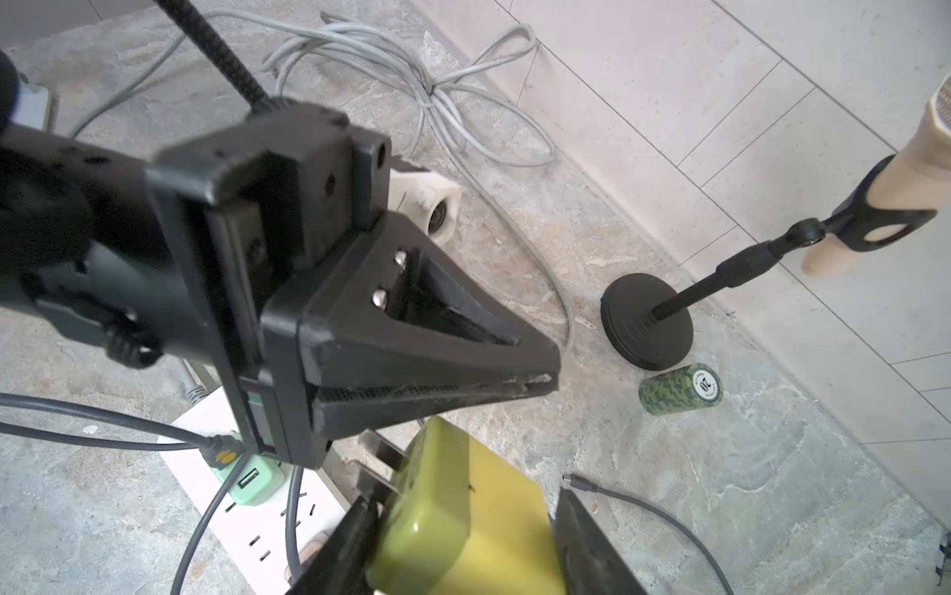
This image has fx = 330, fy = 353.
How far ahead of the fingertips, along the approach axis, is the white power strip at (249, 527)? roughly 92 mm
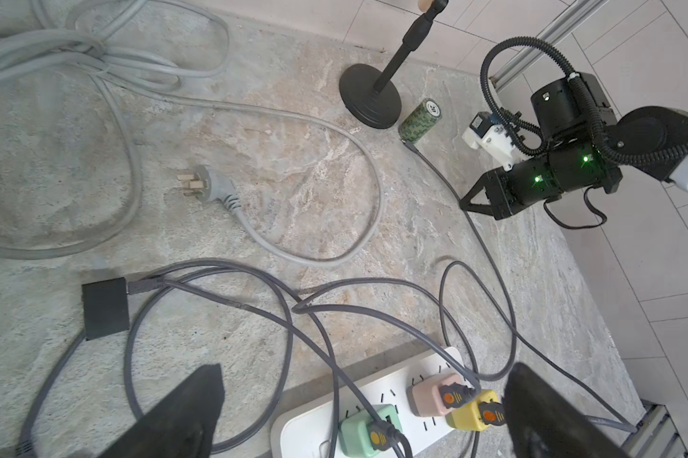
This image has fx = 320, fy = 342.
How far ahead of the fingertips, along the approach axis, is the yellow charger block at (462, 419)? roughly 130 mm
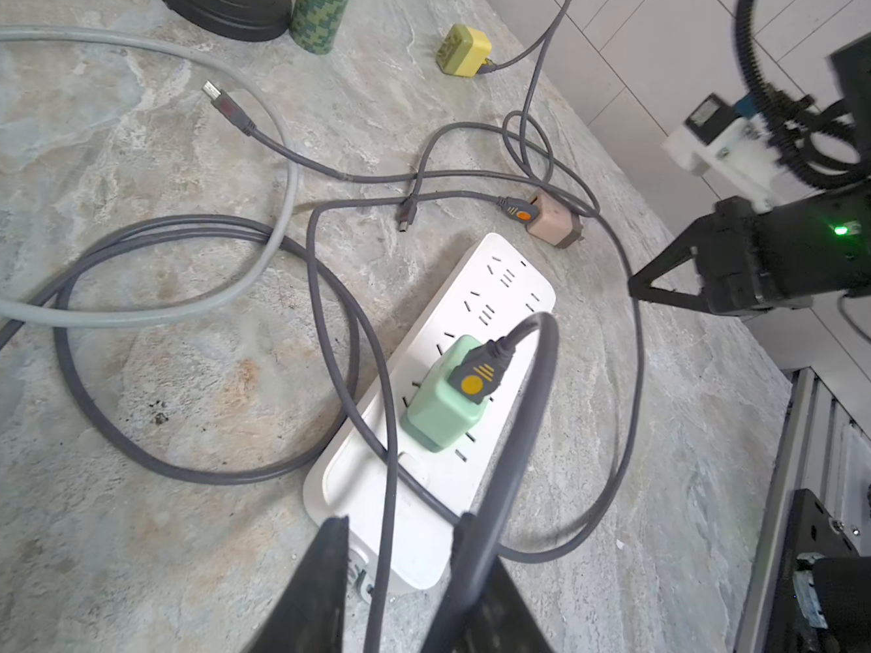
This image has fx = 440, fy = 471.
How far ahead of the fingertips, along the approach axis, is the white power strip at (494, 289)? roughly 203 mm
